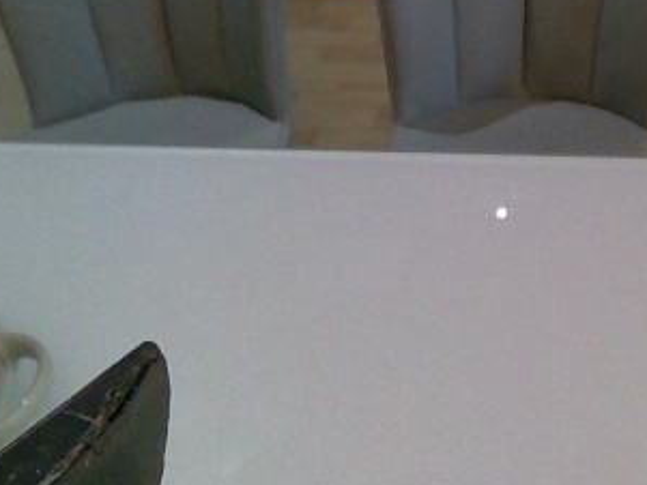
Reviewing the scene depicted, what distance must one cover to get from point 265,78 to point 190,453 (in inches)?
35.01

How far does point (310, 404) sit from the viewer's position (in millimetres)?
574

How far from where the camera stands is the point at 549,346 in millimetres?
595

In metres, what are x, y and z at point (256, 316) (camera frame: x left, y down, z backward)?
(0.047, 0.054, -0.653)

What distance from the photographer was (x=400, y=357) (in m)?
0.601

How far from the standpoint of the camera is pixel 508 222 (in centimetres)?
71.5

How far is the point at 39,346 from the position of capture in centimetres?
43.3

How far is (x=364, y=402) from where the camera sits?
571mm

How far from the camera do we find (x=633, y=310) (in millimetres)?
613

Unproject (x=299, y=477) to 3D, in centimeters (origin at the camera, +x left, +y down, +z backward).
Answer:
(1.2, 13.9, -52.4)

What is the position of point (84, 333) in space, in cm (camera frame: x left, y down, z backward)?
(16.9, 6.4, -65.1)

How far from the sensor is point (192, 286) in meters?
0.689

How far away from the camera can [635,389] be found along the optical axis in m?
0.553

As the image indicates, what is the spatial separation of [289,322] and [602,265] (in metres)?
0.248
